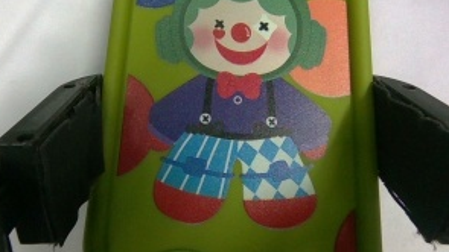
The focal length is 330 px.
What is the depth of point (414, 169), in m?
0.070
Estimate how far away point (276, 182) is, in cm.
8.3
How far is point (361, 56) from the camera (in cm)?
8.9
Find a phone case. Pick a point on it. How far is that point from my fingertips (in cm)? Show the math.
Where the fingertips would meet: at (230, 105), depth ≈ 11.4 cm
Phone case: at (236, 185), depth ≈ 8.3 cm
Ahead = object depth − fingertip depth = 8.3 − 11.4 = -3.1 cm
Right of the fingertips ≈ -0.1 cm
Down from the fingertips ≈ 1.8 cm
Total distance = √(ahead² + right² + down²) = √((-3.1)² + (-0.1)² + 1.8²) = 3.6 cm
